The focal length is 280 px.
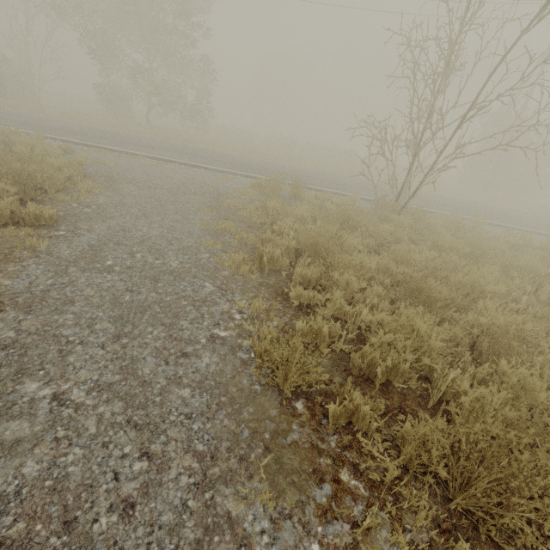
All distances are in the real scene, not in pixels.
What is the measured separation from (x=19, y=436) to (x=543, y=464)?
3.97m

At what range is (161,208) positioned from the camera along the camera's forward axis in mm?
6852

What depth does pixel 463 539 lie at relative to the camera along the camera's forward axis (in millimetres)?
1861

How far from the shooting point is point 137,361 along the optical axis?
8.79 feet

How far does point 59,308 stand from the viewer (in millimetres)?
3123

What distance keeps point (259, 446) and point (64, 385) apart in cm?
172

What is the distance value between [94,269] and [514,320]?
5670mm

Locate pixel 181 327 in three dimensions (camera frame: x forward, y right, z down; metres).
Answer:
(3.20, -1.08, 0.61)

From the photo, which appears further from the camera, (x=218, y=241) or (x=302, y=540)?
(x=218, y=241)

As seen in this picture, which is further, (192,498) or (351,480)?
(351,480)

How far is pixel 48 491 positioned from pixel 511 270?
827 cm

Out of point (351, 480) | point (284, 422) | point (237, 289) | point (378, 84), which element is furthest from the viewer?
point (378, 84)

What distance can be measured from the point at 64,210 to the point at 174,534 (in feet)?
20.2

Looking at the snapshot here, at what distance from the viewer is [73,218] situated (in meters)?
5.38

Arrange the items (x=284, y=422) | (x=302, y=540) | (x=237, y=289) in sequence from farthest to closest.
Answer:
(x=237, y=289) > (x=284, y=422) > (x=302, y=540)

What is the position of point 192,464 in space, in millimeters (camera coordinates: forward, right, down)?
(1974, -589, 1360)

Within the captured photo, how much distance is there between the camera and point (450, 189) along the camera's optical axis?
22.5 m

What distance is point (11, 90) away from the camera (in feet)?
73.4

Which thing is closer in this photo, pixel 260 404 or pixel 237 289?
pixel 260 404

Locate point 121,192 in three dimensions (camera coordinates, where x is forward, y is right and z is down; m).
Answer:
(7.48, -4.17, -2.26)

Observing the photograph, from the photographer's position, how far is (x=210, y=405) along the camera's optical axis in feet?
7.88
